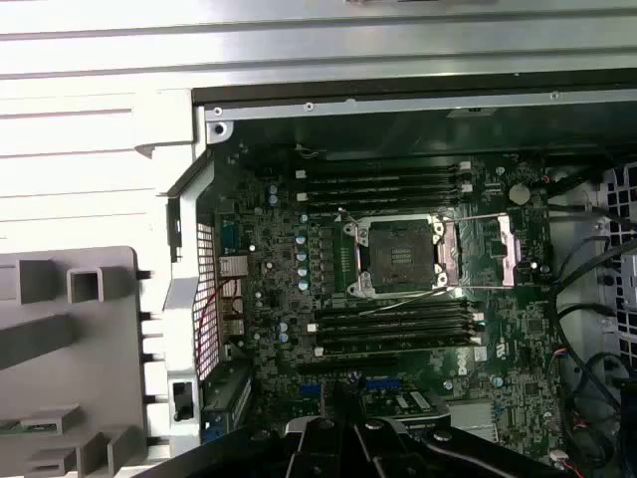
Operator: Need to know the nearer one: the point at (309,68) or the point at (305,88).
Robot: point at (305,88)
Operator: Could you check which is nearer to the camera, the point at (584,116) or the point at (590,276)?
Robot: point at (584,116)
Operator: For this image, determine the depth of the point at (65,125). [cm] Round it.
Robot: 38
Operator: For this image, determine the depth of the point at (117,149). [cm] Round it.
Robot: 38
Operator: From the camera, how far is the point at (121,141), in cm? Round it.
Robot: 38
